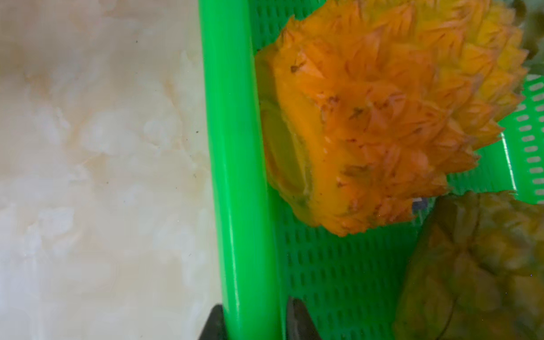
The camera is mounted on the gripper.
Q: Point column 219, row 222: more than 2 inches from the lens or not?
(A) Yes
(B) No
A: A
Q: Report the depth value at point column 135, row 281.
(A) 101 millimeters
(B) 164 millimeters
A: B
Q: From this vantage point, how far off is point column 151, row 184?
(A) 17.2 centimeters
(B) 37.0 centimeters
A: A
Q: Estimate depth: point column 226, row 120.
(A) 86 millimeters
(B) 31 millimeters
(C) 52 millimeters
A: A
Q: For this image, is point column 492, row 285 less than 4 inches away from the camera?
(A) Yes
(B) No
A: B
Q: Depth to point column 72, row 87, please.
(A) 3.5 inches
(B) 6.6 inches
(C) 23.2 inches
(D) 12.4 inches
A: B
